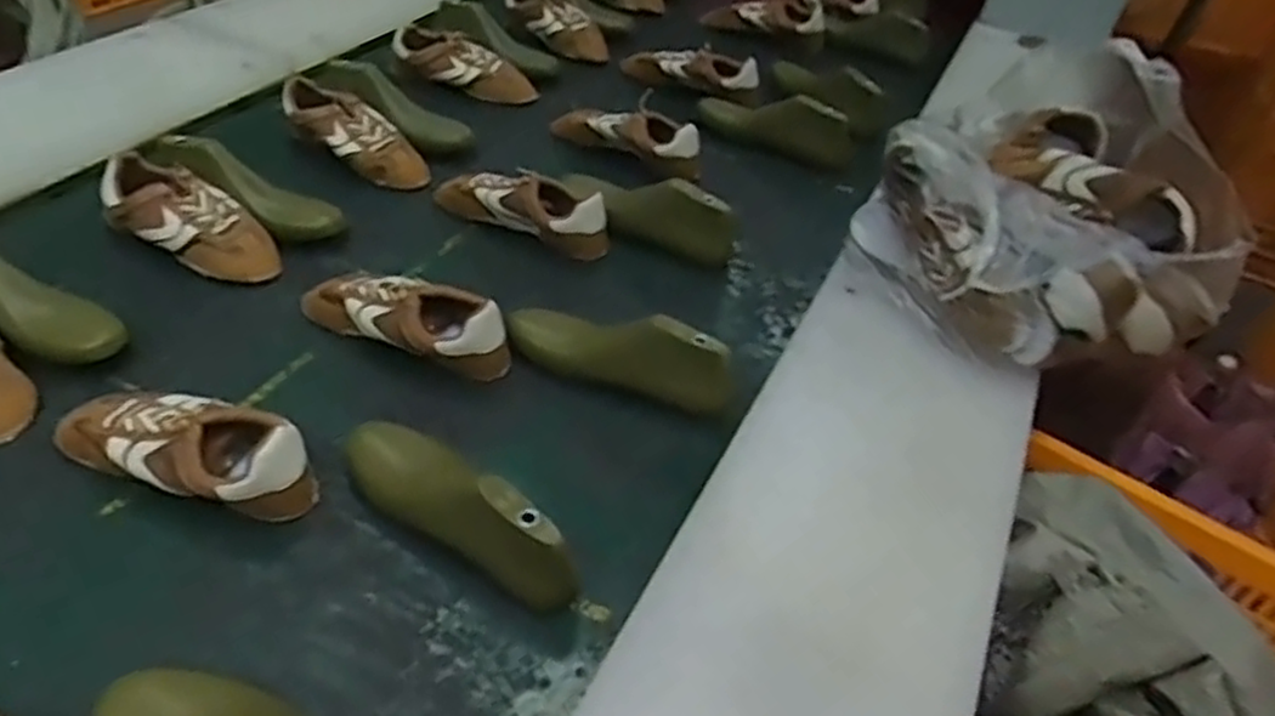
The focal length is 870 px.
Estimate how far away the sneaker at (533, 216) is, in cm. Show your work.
Edge pixels: (436, 189), (609, 247)
Physical size parallel to the image plane ≈ 22.5 cm
Size in the image = √((609 - 436)² + (247 - 189)²) = 182 px
Depth = focal length × physical size / size in the image = 870 × 22.5 / 182 = 107.6 cm
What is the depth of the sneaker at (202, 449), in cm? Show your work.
Edge pixels: (57, 423), (319, 500)
Physical size parallel to the image plane ≈ 22.8 cm
Size in the image = √((319 - 57)² + (500 - 423)²) = 273 px
Depth = focal length × physical size / size in the image = 870 × 22.8 / 273 = 72.7 cm
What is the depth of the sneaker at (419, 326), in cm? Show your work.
Edge pixels: (302, 295), (511, 365)
Physical size parallel to the image plane ≈ 22.2 cm
Size in the image = √((511 - 302)² + (365 - 295)²) = 220 px
Depth = focal length × physical size / size in the image = 870 × 22.2 / 220 = 87.8 cm
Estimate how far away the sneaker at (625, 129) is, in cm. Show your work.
Edge pixels: (554, 120), (700, 178)
Physical size parallel to the image plane ≈ 22.2 cm
Size in the image = √((700 - 554)² + (178 - 120)²) = 157 px
Depth = focal length × physical size / size in the image = 870 × 22.2 / 157 = 123.0 cm
